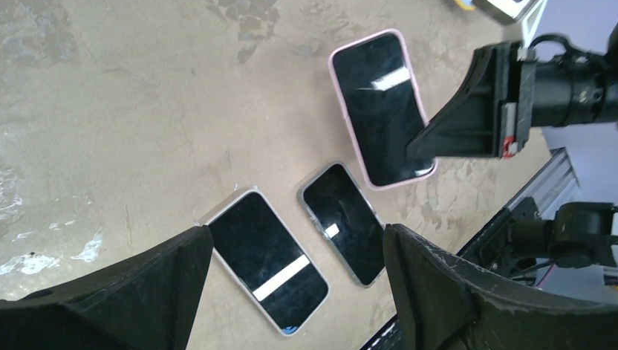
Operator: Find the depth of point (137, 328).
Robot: ~8.6 cm
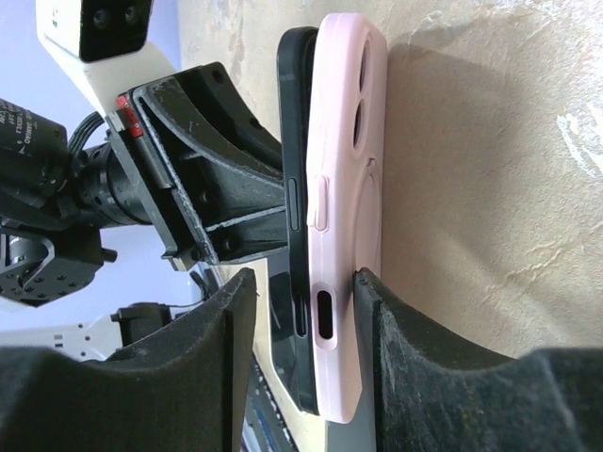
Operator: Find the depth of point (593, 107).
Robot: ~10.5 cm
